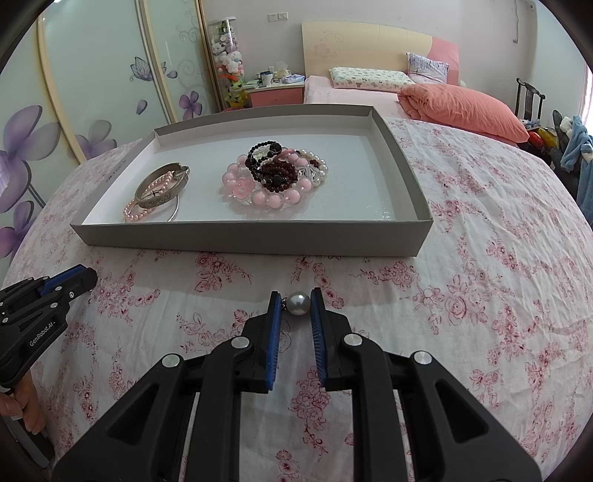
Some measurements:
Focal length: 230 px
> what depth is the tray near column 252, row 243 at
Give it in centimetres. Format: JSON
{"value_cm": 14.1}
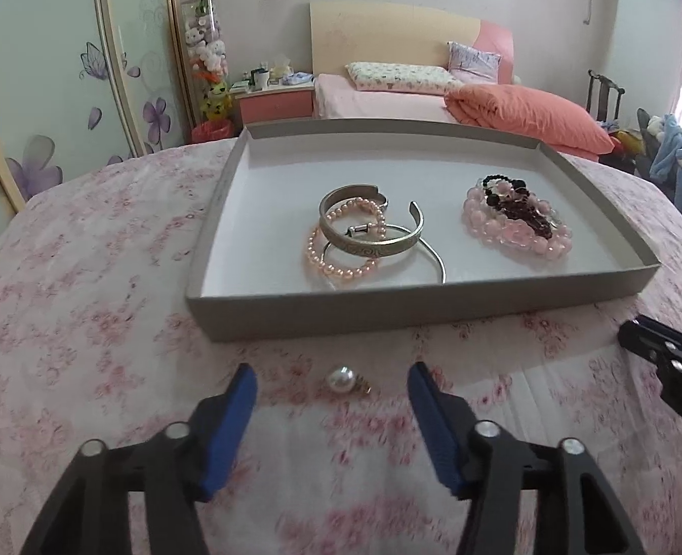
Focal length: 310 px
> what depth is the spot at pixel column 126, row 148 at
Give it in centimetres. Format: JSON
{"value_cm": 111.4}
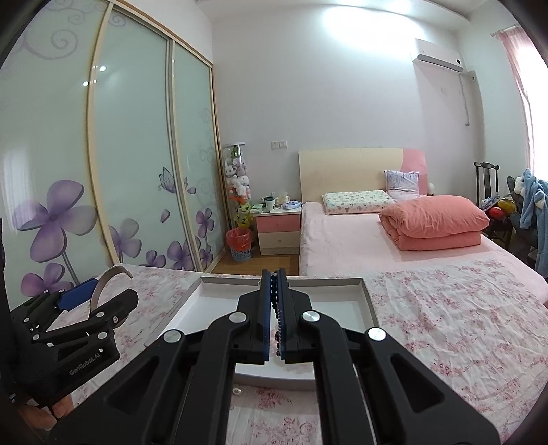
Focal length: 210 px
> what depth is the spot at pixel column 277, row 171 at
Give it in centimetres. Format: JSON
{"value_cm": 229.4}
